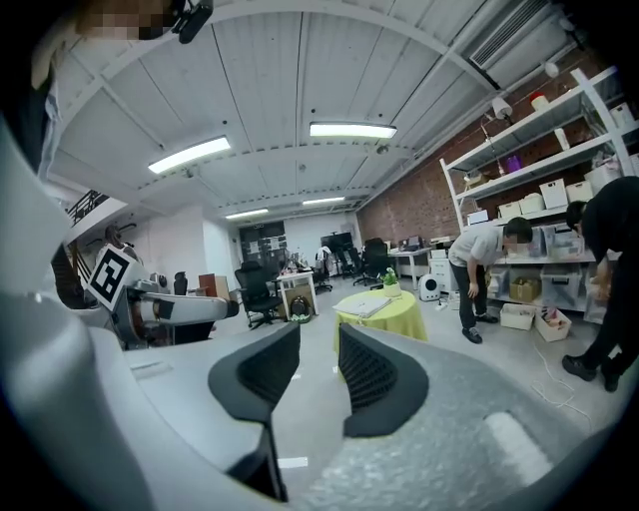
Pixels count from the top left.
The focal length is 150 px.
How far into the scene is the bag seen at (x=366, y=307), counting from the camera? ~0.79 metres
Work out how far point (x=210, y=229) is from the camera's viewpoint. ~3.48 metres
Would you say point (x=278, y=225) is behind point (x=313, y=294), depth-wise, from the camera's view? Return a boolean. true
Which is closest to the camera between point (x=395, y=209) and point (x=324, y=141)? point (x=324, y=141)
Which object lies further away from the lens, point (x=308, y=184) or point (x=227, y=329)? point (x=308, y=184)
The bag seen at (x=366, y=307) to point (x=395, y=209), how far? ~3.72 metres
